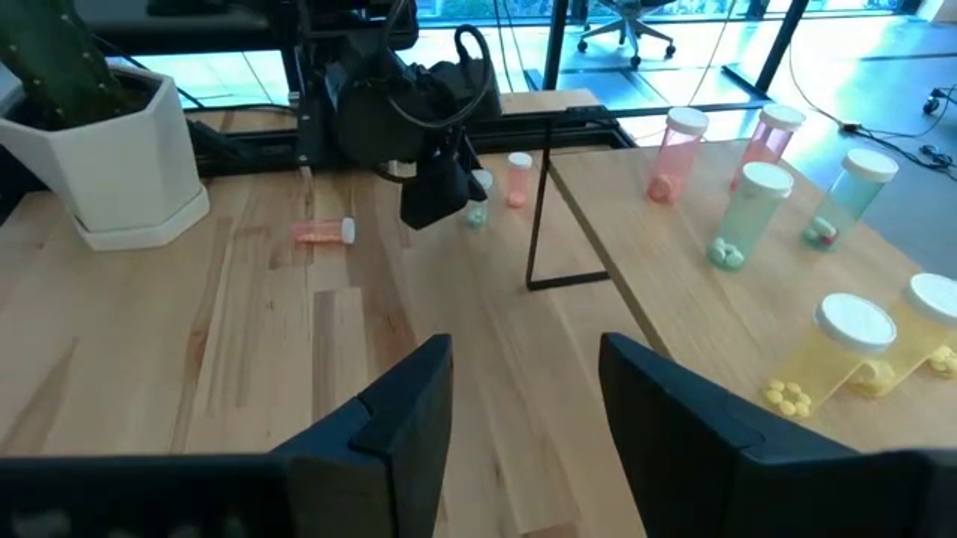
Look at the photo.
Q1. If a gradient fades the image to black at its top edge, which of the small yellow bottle seen at (924, 307) or the pink medicine bottle seen at (685, 120) would be dimmed more?
A1. the pink medicine bottle

Q2. If the pink medicine bottle seen at (685, 120) is ranked as less distant from the camera than the white cap seen at (853, 320), is that ranking wrong or correct?
A2. wrong

Q3. A horizontal scan of the image sees the white cap seen at (853, 320) before the pink medicine bottle seen at (685, 120). At which edge, right or left, does the scan finish?
A3. left

Q4. To slide the pink medicine bottle seen at (685, 120) until it touches the small yellow bottle seen at (924, 307), which way, right or left, must the pink medicine bottle seen at (685, 120) be pushed as seen in the image?
A4. right

